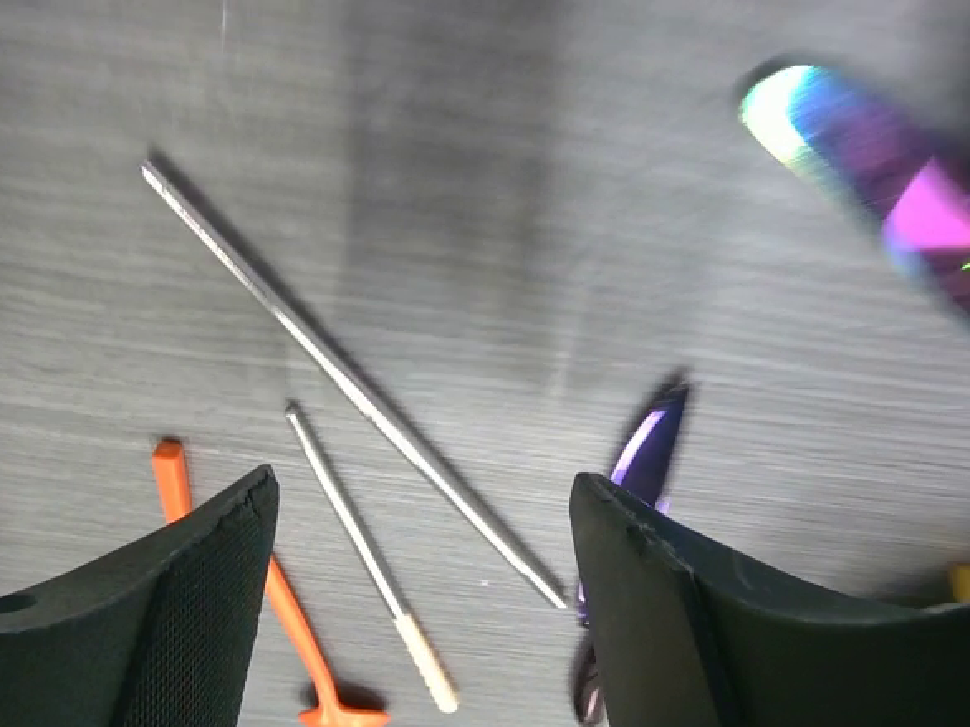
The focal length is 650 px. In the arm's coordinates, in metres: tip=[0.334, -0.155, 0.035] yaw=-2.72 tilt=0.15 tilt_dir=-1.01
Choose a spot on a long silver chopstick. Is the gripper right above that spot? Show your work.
Long silver chopstick: at (257, 277)
Where the gripper would land: (433, 408)
Error right in the picture ~ -0.038 m
Error up in the picture ~ 0.039 m
Picture right, in the arm's axes = (cos(yaw), sin(yaw)) = (cos(-2.72), sin(-2.72)) = (-0.912, -0.409)
Picture up, in the arm's axes = (-sin(yaw), cos(yaw)) = (0.409, -0.912)
Move = error right * picture right + error up * picture up = -0.038 * (-0.912, -0.409) + 0.039 * (0.409, -0.912) = (0.051, -0.020) m
Goal = tip + move = (0.334, -0.155) + (0.051, -0.020) = (0.385, -0.175) m
Distance to move = sqrt(0.051**2 + (-0.020)**2) = 0.055 m
Lined up (within 0.02 m)? 0.055 >= 0.02, so no
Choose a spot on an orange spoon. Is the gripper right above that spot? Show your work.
Orange spoon: at (335, 721)
Where the gripper would land: (433, 408)
Error right in the picture ~ -0.044 m
Error up in the picture ~ -0.180 m
Picture right, in the arm's axes = (cos(yaw), sin(yaw)) = (cos(-2.72), sin(-2.72)) = (-0.912, -0.409)
Picture up, in the arm's axes = (-sin(yaw), cos(yaw)) = (0.409, -0.912)
Move = error right * picture right + error up * picture up = -0.044 * (-0.912, -0.409) + (-0.180) * (0.409, -0.912) = (-0.033, 0.182) m
Goal = tip + move = (0.334, -0.155) + (-0.033, 0.182) = (0.301, 0.027) m
Distance to move = sqrt((-0.033)**2 + 0.182**2) = 0.185 m
Lined up (within 0.02 m)? 0.185 >= 0.02, so no
